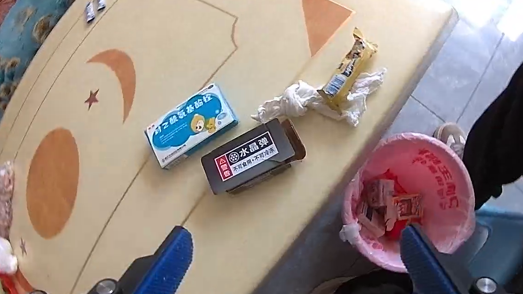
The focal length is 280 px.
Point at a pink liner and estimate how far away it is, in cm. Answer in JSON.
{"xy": [446, 175], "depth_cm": 53.9}
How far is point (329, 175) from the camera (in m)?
0.316
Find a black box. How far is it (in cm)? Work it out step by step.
Location: (252, 156)
Edge pixels: (207, 179), (297, 134)
Span in the image = sqrt((297 - 207)^2 + (179 - 134)^2) = 101 px
Real span ≈ 11.2 cm
Depth = focal length * real span / span in the image = 280 * 11.2 / 101 = 31.0 cm
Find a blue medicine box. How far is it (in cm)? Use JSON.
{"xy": [193, 126], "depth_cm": 32.5}
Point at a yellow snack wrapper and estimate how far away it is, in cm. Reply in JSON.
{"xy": [349, 71], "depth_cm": 30.6}
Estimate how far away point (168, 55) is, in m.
0.384
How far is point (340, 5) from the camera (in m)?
0.369
